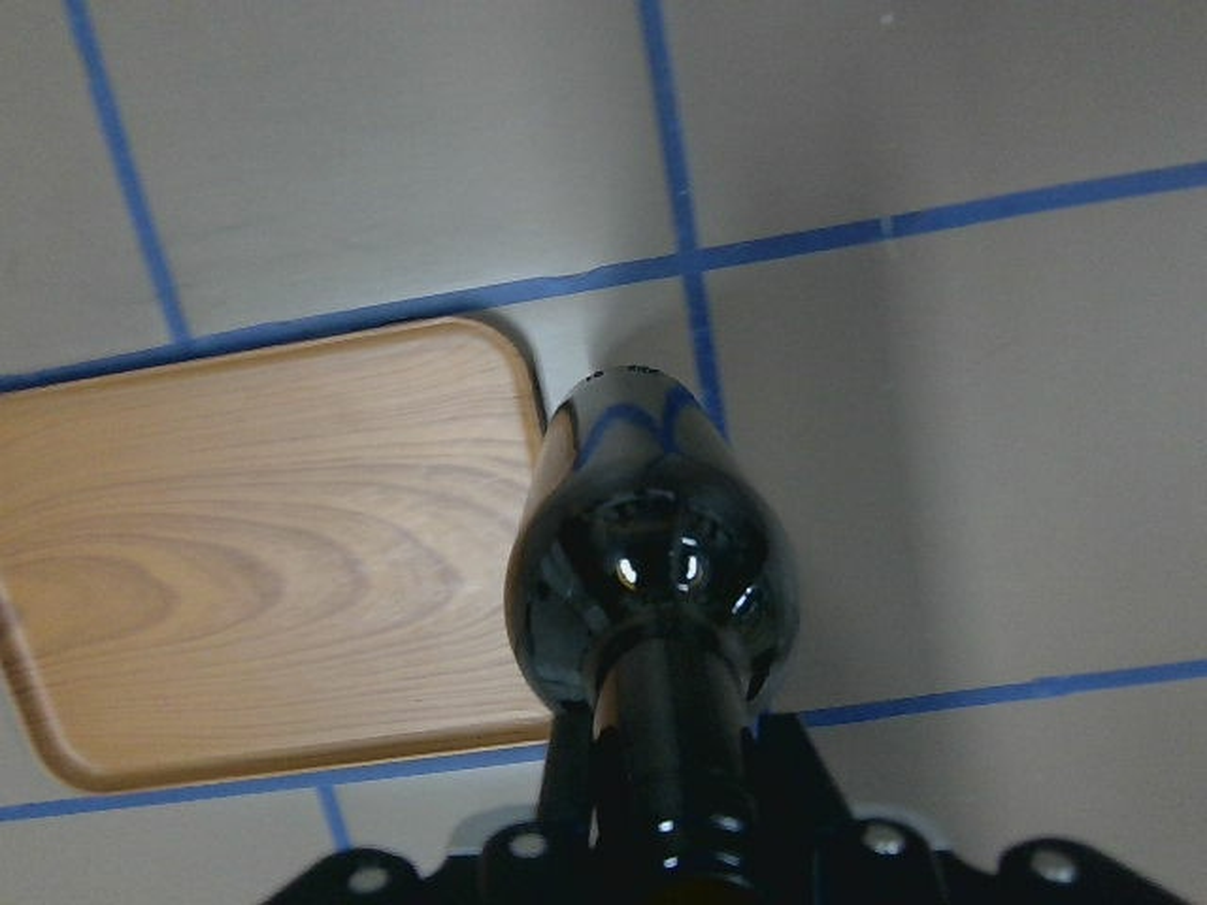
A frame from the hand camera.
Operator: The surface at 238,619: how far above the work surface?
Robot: ~0.0 centimeters.
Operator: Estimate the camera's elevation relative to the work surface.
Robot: ~40.2 centimeters.
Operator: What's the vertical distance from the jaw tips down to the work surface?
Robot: ~26.4 centimeters.
